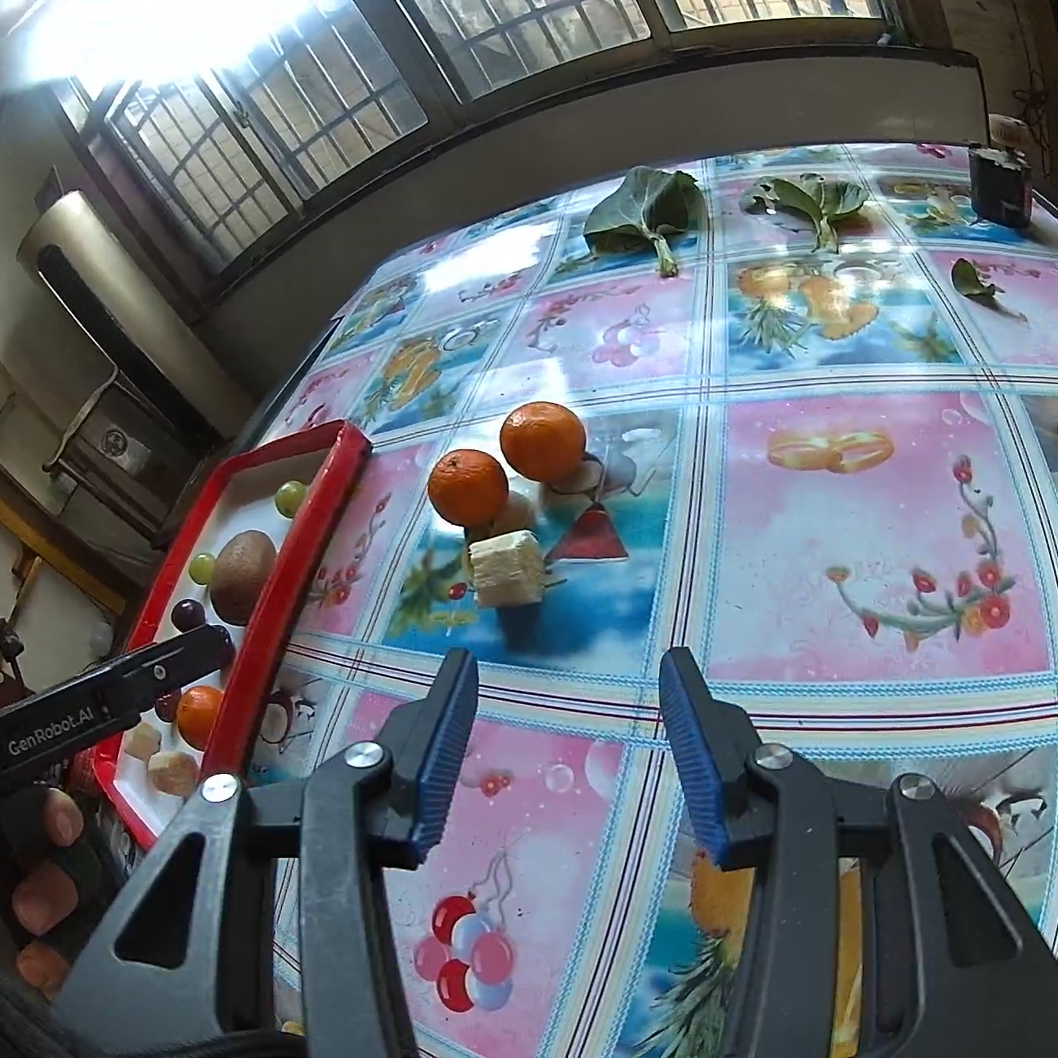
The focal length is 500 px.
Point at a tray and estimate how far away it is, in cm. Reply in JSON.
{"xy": [297, 453], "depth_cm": 33.7}
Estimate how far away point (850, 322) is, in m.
0.213
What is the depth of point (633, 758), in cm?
14.6
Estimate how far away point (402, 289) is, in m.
0.494
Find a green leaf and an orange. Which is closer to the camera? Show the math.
Green leaf: pixel (654, 207), depth ≈ 33.9 cm
Orange: pixel (541, 439), depth ≈ 20.6 cm
Compare the depths: 20.6 < 33.9
Answer: orange
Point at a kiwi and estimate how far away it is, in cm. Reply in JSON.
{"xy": [243, 567], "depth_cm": 24.0}
